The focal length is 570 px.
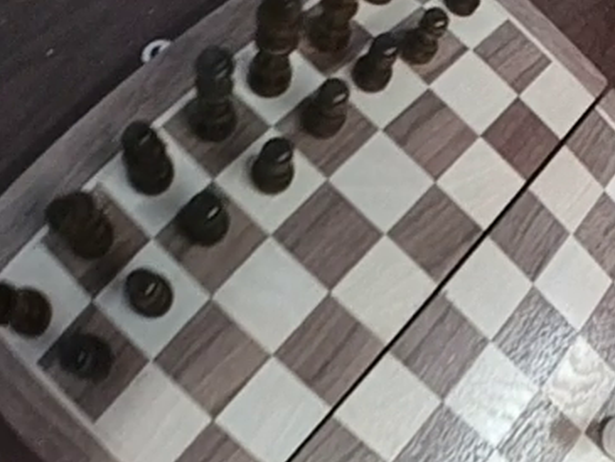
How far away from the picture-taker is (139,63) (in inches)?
9.44

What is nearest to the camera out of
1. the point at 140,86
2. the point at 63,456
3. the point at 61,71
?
the point at 63,456

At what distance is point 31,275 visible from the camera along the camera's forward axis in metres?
0.190

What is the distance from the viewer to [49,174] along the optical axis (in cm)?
19.9

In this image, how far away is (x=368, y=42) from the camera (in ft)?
0.754

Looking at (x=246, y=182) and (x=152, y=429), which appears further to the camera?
(x=246, y=182)

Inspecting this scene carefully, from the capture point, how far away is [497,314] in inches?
8.28

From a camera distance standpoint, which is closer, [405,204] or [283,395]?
[283,395]

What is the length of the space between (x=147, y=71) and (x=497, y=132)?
14.6 cm

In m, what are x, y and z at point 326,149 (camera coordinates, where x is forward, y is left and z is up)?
(0.216, -0.007, 0.031)

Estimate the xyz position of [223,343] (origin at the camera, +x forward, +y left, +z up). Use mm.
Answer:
(194, 30, -38)

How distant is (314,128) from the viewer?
0.697 feet

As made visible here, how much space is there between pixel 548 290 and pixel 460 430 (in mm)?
68

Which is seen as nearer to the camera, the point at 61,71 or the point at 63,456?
the point at 63,456

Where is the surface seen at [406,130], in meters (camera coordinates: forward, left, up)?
(0.223, -0.039, 0.040)

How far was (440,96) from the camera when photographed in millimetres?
229

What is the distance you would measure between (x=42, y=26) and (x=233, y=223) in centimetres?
14.0

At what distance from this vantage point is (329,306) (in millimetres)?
202

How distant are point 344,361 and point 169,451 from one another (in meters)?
0.070

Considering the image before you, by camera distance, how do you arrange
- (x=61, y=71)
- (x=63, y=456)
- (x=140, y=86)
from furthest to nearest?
(x=61, y=71), (x=140, y=86), (x=63, y=456)

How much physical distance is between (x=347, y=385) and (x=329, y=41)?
134 mm

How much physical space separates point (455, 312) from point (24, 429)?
0.542 ft

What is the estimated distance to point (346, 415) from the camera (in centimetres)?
19.3
